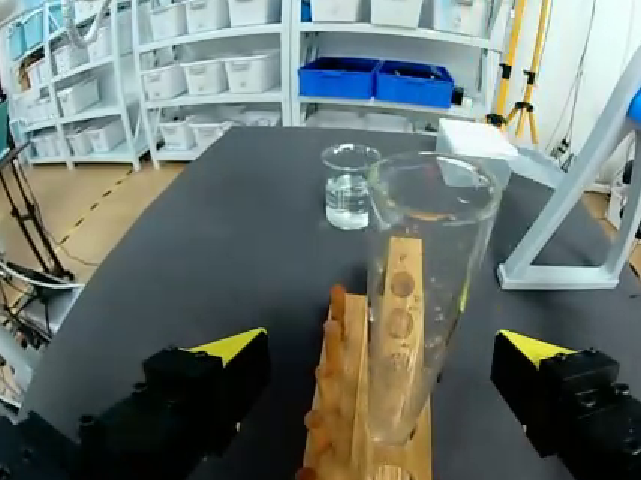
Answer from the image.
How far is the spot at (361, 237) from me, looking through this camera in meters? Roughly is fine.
0.36 m from the camera.
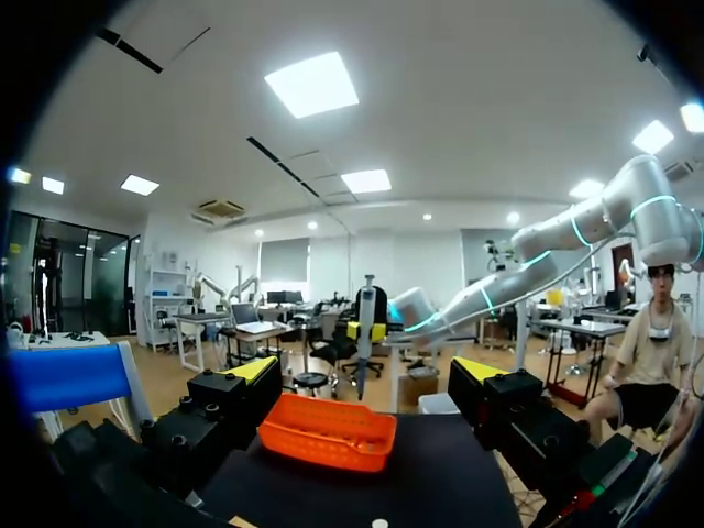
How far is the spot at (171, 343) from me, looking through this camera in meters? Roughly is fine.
2.99 m from the camera.
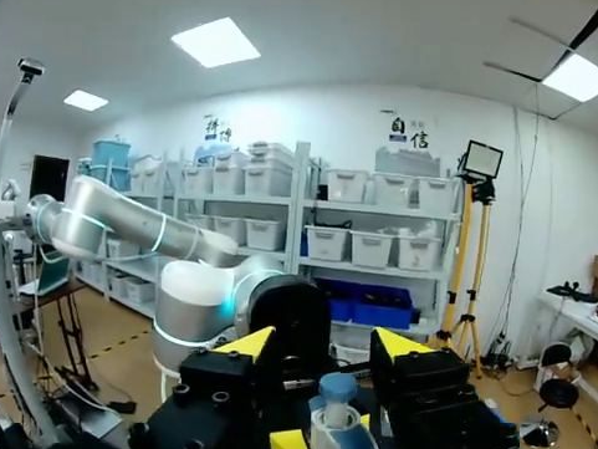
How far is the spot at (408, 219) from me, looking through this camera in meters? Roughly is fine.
2.04 m from the camera.
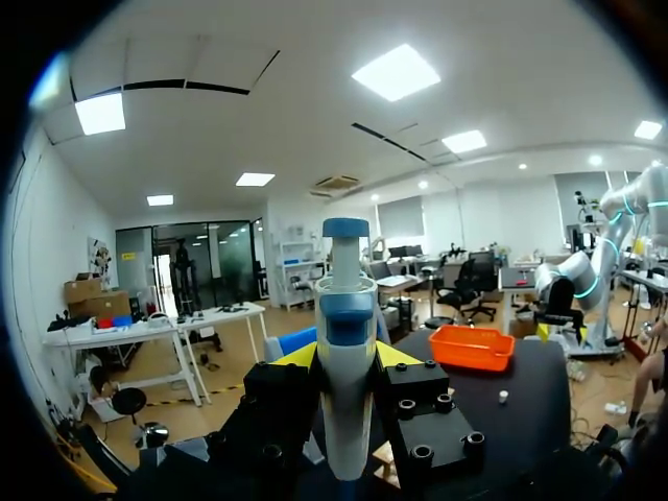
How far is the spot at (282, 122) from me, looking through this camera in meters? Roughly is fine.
2.02 m from the camera.
